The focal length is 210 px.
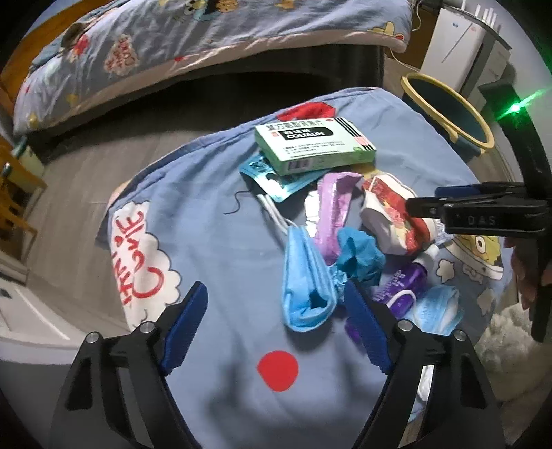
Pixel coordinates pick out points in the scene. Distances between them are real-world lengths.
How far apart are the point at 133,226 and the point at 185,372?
0.16 metres

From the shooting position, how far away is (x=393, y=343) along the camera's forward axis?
6.4 cm

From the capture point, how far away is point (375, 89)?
31.1 centimetres

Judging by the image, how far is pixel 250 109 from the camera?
0.62 meters

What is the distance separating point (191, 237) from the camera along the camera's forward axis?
0.20 metres

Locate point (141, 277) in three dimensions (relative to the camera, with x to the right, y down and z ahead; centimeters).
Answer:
(-12.8, 4.7, 16.9)

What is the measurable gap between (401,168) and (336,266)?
0.604 ft

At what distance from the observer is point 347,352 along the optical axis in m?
0.16

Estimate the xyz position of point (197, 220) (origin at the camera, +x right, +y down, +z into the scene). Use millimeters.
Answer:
(-79, -8, 205)

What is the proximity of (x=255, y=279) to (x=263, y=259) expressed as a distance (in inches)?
0.80

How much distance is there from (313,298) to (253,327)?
0.207 feet

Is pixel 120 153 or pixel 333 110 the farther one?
pixel 120 153

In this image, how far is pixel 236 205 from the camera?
0.705ft

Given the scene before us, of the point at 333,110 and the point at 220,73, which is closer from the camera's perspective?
the point at 333,110

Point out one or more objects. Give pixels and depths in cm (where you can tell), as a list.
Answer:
- purple wrapper (333,207): 19.0 cm
- bed (193,38)
- folded blue face mask (304,283): 14.2 cm
- crumpled teal-blue glove (359,256): 14.0 cm
- grey wood floor (79,166)
- blue cartoon-print cloth (214,221): 20.6 cm

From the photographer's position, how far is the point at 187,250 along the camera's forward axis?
0.19m

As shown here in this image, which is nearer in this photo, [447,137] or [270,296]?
[270,296]

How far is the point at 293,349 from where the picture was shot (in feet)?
0.52
